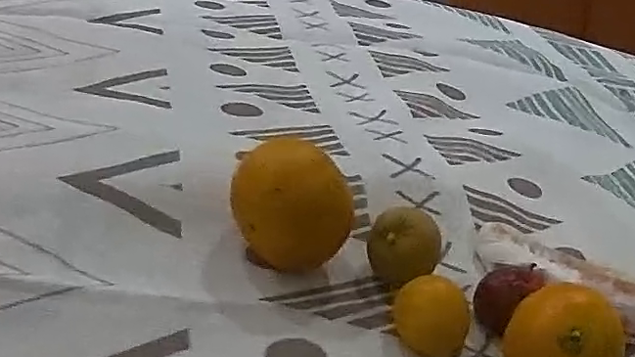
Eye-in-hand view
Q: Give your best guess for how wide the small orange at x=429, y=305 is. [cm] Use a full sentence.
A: The small orange at x=429, y=305 is approximately 2.4 cm in width.
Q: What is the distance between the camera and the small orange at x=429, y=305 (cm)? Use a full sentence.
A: Measured from the camera, the small orange at x=429, y=305 is 21.4 cm away.
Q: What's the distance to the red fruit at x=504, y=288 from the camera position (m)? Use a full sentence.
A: The red fruit at x=504, y=288 is at a depth of 0.231 m.
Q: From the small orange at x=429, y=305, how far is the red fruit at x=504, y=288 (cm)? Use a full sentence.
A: The Euclidean distance from the small orange at x=429, y=305 to the red fruit at x=504, y=288 measures 3.3 cm.
